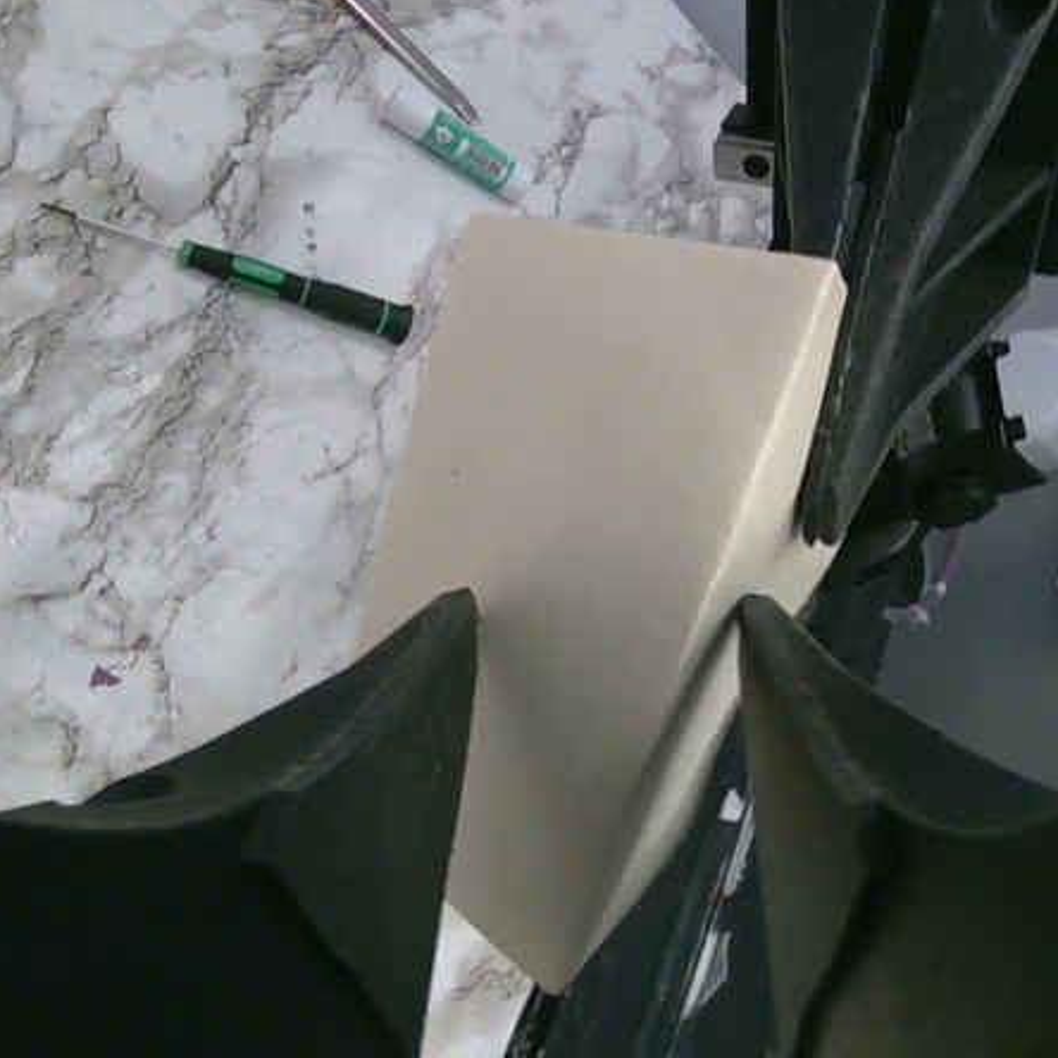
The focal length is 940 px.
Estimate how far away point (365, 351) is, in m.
0.427
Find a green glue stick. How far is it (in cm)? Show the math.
Pixel: (415, 115)
Endpoints: (391, 98), (526, 192)
Size in pixels = sqrt((526 - 391)^2 + (192 - 98)^2) = 165 px
True size: about 8.7 cm
Depth = focal length * true size / size in pixels = 940 * 8.7 / 165 = 49.6 cm
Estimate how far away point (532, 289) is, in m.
0.150
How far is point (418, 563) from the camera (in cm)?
15.9
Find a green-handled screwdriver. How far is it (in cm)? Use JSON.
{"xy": [320, 296], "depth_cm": 40.5}
